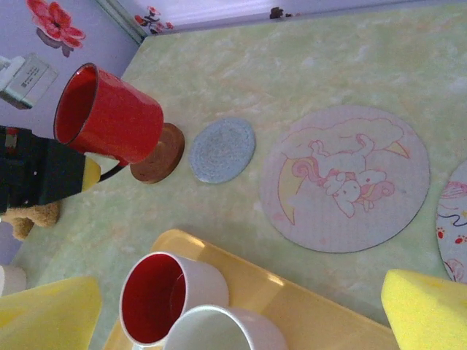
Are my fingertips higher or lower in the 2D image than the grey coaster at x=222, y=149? lower
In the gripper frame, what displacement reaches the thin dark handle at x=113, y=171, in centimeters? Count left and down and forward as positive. 13.8, 5.6, 22.0
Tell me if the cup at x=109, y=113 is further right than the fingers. nope
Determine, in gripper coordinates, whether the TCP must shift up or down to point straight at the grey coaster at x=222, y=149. down
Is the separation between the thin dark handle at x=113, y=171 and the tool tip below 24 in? yep
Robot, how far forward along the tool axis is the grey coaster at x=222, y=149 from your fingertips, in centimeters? 31.6
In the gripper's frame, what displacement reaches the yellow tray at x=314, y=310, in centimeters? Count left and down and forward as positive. -7.3, 15.7, 12.1
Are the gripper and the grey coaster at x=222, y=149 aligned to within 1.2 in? nope
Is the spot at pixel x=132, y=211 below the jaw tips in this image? nope
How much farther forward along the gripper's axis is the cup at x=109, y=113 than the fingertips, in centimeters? 20.0
